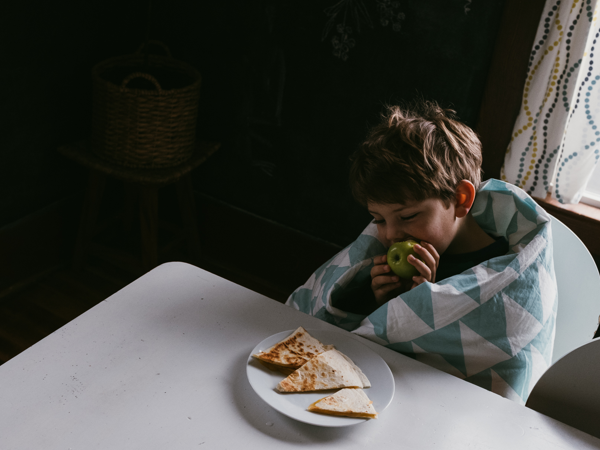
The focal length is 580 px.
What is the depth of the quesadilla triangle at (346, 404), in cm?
80.9
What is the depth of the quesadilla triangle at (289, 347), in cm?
90.7
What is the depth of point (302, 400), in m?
0.859
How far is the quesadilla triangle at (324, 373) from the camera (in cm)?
86.0
